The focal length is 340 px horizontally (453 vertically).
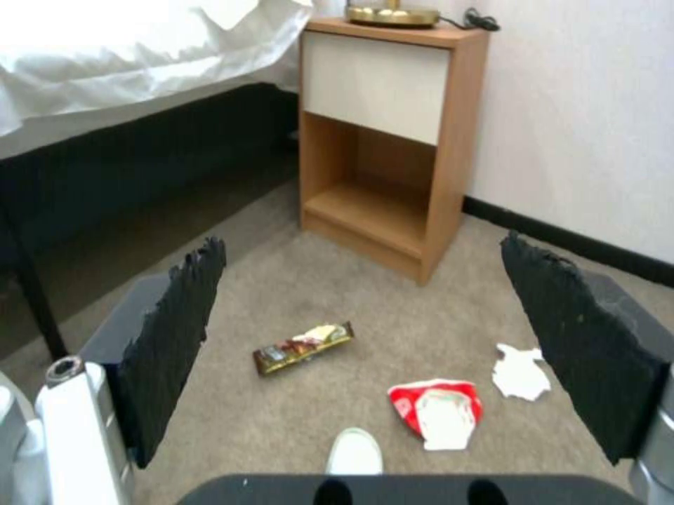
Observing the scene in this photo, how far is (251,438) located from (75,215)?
42.7 centimetres

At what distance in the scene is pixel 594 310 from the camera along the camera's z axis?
0.272ft

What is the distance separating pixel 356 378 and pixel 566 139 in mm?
744

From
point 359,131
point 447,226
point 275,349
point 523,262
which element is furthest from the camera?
point 359,131

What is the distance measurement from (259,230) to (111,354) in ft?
3.169

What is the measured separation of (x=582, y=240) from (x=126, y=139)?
113.3 cm

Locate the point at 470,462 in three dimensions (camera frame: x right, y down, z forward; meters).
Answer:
(0.215, 0.256, 0.546)

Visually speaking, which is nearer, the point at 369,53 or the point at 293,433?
the point at 293,433

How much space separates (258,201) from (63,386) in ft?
3.644

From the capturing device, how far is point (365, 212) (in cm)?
96.9

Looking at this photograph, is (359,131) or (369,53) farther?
(359,131)

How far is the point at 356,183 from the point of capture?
3.632 ft

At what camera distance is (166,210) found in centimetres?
110.2

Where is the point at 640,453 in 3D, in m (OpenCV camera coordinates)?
(0.067, 0.034, 0.075)

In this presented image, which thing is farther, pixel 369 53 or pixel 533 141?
pixel 533 141

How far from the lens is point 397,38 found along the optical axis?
68.2 centimetres

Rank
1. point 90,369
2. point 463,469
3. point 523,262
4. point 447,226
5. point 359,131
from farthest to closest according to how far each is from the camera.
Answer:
1. point 359,131
2. point 447,226
3. point 463,469
4. point 523,262
5. point 90,369

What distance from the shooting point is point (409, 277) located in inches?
34.57

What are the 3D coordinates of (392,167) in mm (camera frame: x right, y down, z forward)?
(185, -206, 1132)

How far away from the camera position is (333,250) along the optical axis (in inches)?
37.65

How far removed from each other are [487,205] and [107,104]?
0.993m

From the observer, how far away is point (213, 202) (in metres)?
1.141

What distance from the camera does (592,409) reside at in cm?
8.6
